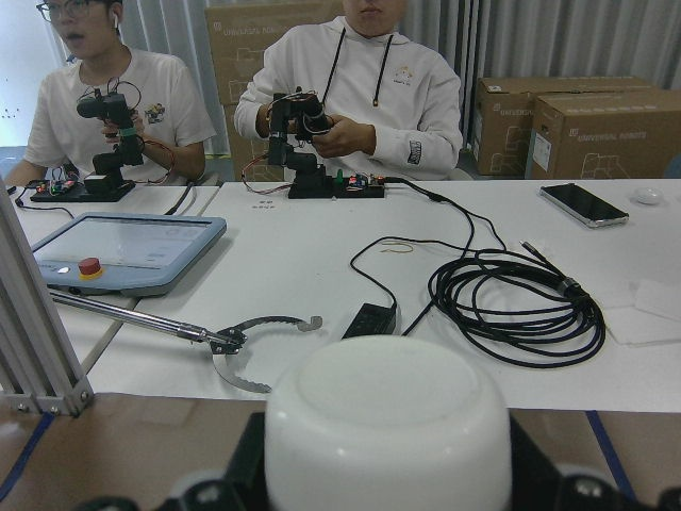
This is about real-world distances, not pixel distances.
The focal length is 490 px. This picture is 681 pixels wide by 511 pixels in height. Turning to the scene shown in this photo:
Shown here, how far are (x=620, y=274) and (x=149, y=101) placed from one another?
1.168 metres

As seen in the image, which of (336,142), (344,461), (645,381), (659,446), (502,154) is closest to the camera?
(344,461)

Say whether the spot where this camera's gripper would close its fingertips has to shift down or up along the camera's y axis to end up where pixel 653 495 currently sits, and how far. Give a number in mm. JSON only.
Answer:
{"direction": "down", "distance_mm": 118}

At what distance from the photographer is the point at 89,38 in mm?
1177

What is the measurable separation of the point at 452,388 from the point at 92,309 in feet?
2.080

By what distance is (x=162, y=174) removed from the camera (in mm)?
1338

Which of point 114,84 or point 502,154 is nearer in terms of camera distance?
point 114,84

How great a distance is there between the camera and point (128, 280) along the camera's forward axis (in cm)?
70.3

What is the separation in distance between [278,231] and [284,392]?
2.534 ft

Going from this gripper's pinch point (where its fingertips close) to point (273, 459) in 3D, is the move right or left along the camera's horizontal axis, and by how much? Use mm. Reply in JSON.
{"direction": "left", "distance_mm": 27}

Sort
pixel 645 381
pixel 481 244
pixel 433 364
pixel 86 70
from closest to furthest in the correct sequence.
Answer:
pixel 433 364 → pixel 645 381 → pixel 481 244 → pixel 86 70

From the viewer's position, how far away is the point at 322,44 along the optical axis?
4.233 ft

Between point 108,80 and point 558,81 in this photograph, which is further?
point 558,81

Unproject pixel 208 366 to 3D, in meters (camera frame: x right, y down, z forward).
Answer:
(-0.167, 0.138, 0.593)

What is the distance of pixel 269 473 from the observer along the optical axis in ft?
0.377

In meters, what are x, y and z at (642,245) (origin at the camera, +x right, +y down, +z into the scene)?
(0.475, -0.012, 0.788)

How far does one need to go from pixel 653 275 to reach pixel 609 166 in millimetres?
1874

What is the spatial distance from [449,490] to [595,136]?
2524mm

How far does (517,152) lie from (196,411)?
102.46 inches

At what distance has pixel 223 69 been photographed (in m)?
2.554

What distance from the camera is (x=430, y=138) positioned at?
1.284 metres

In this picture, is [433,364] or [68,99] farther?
[68,99]

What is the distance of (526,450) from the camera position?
126 mm

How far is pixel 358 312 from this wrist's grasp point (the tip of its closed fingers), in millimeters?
468

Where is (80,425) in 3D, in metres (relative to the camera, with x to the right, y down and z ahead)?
(-0.233, 0.152, 0.430)

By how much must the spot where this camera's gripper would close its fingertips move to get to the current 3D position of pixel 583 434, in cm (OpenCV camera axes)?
(18.5, 9.0, 24.5)

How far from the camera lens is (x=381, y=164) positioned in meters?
1.282
